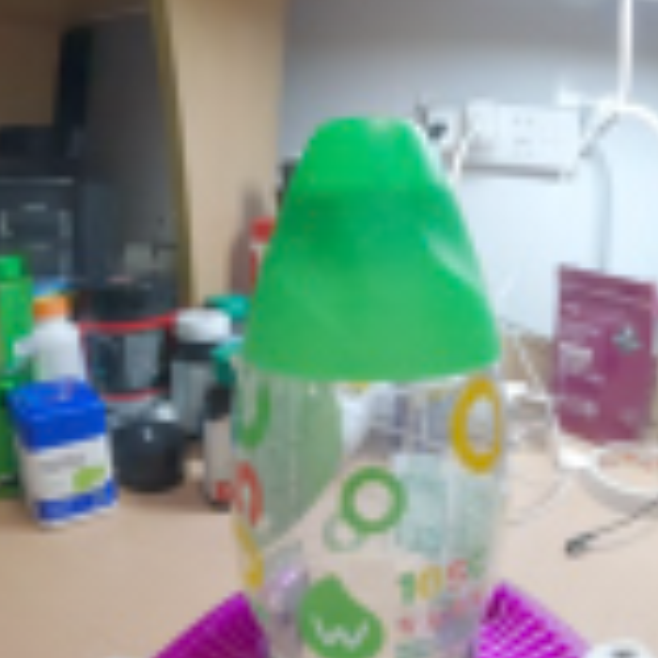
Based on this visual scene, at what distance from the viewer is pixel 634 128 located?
0.59 metres

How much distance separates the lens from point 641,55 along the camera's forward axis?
0.56m

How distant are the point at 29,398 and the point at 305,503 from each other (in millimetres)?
318

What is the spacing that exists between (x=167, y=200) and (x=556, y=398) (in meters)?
0.58

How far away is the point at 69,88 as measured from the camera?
2.500 ft

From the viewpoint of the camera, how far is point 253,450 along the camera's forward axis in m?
0.10

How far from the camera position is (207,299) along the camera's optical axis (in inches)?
21.08

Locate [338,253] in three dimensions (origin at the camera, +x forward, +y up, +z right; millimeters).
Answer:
(93, 12, 2)

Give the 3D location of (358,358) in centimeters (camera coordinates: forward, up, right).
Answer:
(9.0, -0.5, 0.5)

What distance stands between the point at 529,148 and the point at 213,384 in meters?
0.46

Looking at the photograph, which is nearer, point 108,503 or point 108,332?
point 108,503

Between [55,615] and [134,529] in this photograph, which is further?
[134,529]

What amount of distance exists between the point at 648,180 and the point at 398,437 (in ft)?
2.15

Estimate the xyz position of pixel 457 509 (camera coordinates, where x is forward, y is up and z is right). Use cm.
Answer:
(9.3, -3.1, 2.2)

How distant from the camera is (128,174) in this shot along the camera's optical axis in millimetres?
807

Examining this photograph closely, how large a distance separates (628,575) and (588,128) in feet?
1.66

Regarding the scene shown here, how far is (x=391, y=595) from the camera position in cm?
9.2

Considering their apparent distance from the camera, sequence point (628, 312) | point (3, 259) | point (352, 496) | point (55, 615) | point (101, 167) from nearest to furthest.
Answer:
point (352, 496)
point (55, 615)
point (3, 259)
point (628, 312)
point (101, 167)

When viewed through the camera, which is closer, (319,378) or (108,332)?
(319,378)

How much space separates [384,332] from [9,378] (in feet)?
1.17

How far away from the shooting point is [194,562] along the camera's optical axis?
0.32 meters

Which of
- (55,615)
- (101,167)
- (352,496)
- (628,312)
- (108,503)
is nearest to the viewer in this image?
(352,496)

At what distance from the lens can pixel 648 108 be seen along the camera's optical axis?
0.57m
